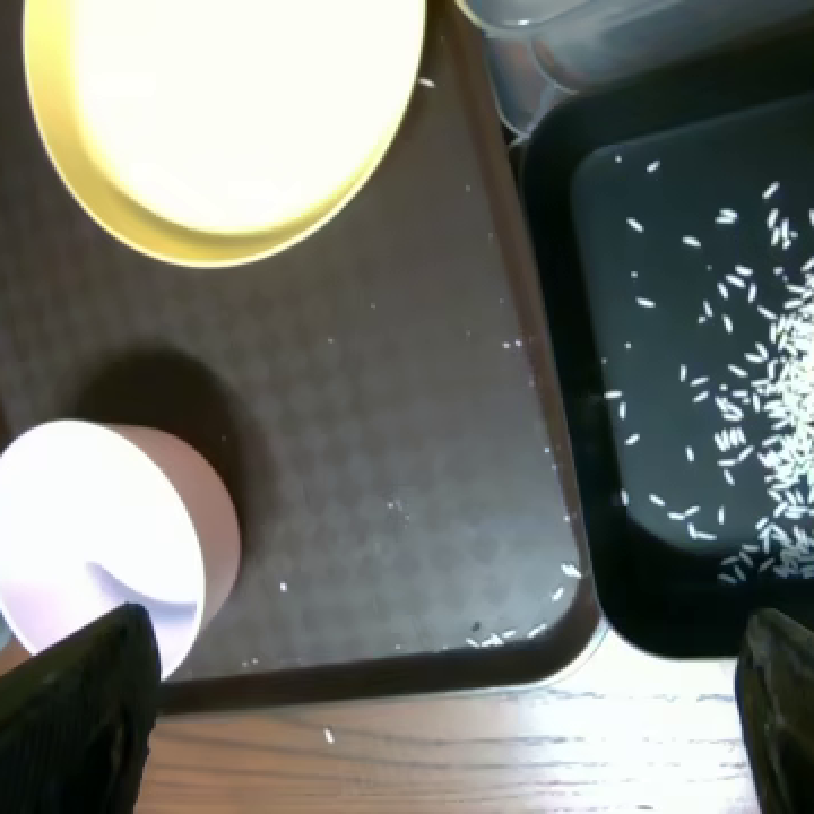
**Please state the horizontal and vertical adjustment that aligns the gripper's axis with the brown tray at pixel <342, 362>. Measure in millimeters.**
left 42, down 42

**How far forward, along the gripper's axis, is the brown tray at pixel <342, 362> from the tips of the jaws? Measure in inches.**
8.5

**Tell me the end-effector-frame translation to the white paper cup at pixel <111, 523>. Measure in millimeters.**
left 158, down 127, forward 222

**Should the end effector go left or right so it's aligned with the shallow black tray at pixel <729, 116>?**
right

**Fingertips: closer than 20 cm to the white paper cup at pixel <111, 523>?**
No

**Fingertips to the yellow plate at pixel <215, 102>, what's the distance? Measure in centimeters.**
28.5

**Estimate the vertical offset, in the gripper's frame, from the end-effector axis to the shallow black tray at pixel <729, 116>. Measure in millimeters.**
up 57

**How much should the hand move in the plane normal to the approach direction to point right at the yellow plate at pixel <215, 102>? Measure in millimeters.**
left 96, up 58

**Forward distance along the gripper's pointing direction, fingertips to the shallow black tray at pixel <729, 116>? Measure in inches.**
7.7

